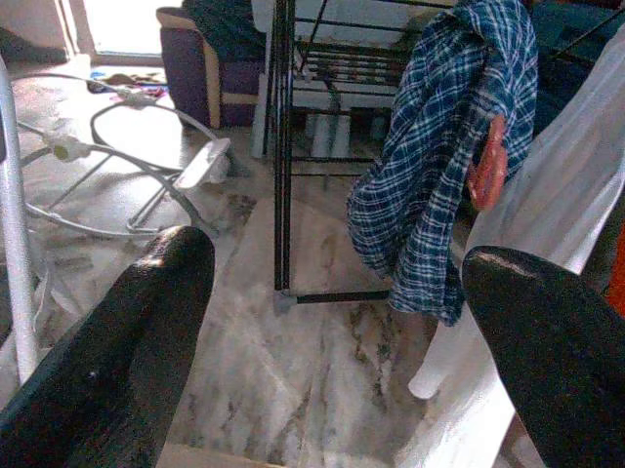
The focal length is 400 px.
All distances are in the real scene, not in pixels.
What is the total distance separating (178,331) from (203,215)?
3.851 feet

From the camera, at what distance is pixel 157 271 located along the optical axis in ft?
0.239

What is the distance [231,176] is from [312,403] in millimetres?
856

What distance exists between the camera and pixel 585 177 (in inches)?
15.97

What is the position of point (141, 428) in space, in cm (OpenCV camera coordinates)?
(-2.8, 3.1, 6.4)

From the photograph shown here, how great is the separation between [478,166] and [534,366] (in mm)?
361

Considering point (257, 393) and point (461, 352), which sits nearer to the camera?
point (461, 352)

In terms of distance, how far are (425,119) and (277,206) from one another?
53.1 cm

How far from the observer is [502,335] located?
85mm

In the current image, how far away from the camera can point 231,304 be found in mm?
961

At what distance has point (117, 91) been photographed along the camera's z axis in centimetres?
121.3

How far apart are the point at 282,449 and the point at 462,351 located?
40.6 cm

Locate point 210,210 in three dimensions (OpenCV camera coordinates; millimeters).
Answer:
(-325, -78, 1238)

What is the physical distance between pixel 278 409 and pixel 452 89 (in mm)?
658

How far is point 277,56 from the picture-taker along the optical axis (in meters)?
0.857

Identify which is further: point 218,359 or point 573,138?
point 218,359

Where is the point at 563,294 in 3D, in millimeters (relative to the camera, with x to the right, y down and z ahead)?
(45, 11, 71)

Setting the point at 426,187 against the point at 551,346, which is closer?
the point at 551,346

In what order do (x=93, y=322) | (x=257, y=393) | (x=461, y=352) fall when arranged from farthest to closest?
(x=257, y=393)
(x=461, y=352)
(x=93, y=322)

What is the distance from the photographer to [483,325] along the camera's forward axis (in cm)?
9.3

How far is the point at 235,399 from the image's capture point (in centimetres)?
78.2

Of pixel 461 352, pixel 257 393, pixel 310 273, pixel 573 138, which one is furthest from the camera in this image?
pixel 310 273

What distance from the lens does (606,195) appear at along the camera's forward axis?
38.2 centimetres
